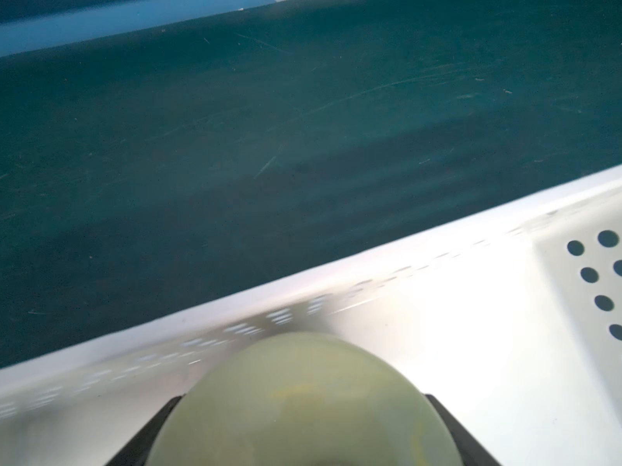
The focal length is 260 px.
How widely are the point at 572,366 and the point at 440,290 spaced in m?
0.081

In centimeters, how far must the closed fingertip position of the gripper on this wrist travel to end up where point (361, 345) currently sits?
5.7

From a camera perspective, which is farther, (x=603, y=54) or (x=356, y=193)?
(x=603, y=54)

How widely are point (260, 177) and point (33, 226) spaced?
0.138 metres

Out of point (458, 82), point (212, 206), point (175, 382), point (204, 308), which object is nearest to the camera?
point (204, 308)

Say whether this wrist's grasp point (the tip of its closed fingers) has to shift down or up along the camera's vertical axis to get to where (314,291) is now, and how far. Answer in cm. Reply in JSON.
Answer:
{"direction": "up", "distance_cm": 4.0}

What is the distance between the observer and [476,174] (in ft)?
0.559

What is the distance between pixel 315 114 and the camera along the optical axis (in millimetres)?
182

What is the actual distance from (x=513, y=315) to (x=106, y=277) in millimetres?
236

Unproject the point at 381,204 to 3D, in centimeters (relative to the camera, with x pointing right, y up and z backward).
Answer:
(4.4, 1.6, -16.4)

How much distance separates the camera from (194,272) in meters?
0.151

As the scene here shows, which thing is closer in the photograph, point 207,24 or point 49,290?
point 49,290

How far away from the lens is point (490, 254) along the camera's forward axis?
0.156m

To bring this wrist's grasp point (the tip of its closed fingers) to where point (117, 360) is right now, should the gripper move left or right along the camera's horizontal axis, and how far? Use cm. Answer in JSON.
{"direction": "left", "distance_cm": 5.5}

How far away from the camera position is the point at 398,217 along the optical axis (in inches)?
6.36

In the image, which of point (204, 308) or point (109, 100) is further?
point (109, 100)

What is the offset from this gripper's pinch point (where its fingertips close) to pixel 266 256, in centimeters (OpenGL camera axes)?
(-2.6, 4.3, -6.2)

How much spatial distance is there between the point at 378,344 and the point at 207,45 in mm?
222

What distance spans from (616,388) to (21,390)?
10.02 inches

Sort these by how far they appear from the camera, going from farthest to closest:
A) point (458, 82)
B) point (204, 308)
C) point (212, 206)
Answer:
point (458, 82)
point (212, 206)
point (204, 308)

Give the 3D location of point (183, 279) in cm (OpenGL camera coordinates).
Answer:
(-7.4, -2.6, -15.0)

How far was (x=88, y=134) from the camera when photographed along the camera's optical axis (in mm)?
175

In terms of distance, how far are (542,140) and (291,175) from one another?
0.167 metres

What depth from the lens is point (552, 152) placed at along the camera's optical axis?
175mm

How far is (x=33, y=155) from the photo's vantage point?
0.169 meters

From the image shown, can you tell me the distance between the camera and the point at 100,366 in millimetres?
72

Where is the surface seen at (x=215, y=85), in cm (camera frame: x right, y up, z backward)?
(-6.6, 9.5, -18.7)
